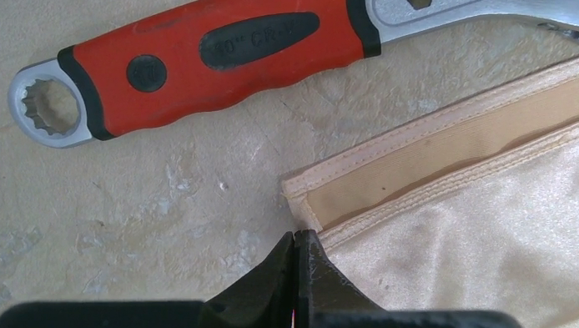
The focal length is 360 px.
pixel <471, 122> distance from viewpoint ... 13.3 cm
measured distance pixel <253, 81> to pixel <210, 95> ... 1.6 cm
farther one between pixel <324, 258> and pixel <135, 144> ... Pixel <135, 144>
distance from camera to pixel <210, 95> ... 12.7 cm
pixel <49, 115> z distance from camera ... 14.4 cm
depth to pixel <264, 95> ... 13.8 cm
pixel <253, 81> range from camera ... 12.5 cm
